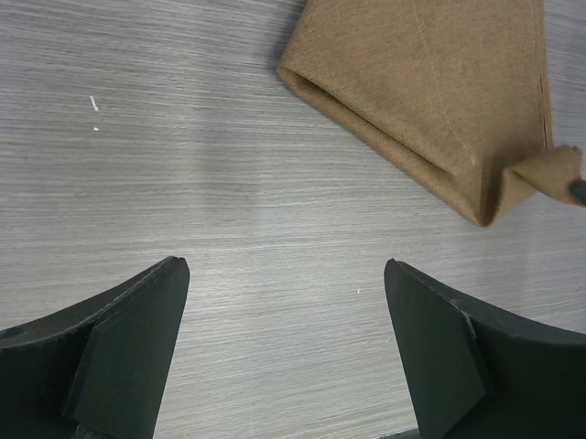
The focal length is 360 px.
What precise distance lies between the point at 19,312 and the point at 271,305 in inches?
7.55

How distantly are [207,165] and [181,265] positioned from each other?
161 millimetres

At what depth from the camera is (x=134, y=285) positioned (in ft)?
0.346

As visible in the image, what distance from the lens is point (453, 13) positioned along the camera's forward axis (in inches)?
13.34

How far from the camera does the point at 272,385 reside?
1.115 feet

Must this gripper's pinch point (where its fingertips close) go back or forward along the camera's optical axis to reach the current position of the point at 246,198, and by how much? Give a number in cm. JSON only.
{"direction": "forward", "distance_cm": 15.3}

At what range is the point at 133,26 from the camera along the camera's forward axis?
0.833ft

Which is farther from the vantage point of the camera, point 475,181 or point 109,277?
point 475,181

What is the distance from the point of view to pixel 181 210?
0.939 feet

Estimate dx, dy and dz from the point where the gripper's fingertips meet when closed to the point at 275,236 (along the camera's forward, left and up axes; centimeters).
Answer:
(16.7, 1.3, 0.5)

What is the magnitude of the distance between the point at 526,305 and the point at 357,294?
24.3 centimetres

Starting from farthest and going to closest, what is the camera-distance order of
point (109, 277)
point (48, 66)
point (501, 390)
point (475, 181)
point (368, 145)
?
point (475, 181) > point (368, 145) > point (109, 277) > point (48, 66) > point (501, 390)

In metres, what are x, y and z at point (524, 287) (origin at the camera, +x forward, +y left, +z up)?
(0.435, -0.282, -0.081)

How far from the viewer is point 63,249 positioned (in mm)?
262

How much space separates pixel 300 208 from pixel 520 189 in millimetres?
246

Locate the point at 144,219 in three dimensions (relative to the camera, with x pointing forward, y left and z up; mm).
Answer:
(278, 116, 1)

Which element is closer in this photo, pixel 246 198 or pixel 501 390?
pixel 501 390

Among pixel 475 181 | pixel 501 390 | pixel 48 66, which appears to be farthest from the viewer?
pixel 475 181

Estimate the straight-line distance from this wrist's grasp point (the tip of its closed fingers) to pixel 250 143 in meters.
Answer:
0.171

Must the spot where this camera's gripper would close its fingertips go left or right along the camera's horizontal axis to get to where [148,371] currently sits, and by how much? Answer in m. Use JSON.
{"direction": "left", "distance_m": 0.040}

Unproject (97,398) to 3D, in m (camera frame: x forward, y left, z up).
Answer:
(0.078, 0.043, -0.039)

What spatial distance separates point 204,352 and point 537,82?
442 millimetres

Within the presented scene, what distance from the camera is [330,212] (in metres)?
0.331

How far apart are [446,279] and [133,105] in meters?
0.346

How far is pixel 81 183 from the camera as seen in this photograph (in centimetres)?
25.9

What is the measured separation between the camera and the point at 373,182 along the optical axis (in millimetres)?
341
